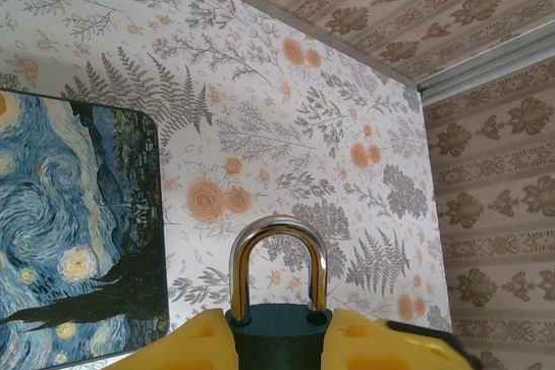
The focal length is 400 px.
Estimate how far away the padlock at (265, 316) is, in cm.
9.1
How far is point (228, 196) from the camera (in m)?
0.440
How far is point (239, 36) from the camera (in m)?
0.503
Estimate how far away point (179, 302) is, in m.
0.377
